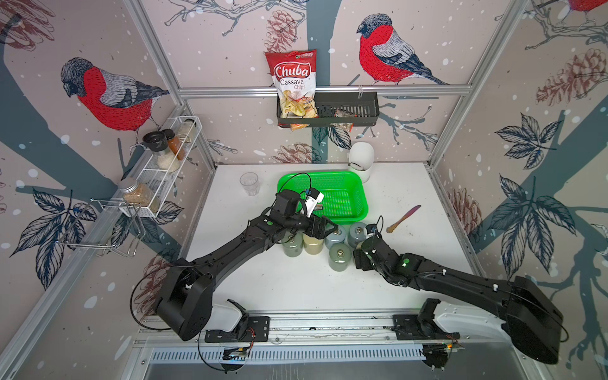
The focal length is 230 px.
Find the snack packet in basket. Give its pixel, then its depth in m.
(338, 113), 0.925 m
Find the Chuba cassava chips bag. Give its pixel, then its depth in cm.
(297, 98), 87.3 cm
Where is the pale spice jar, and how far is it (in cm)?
(186, 132), 85.1 cm
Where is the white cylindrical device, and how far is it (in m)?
(362, 154), 1.091 m
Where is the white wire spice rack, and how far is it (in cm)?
(185, 131), 85.4 cm
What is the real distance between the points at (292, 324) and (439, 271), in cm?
49.7
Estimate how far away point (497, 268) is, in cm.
83.5
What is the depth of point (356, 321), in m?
0.764
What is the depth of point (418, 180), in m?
1.174
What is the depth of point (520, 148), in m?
0.746
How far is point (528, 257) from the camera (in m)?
0.728
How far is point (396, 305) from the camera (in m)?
0.799
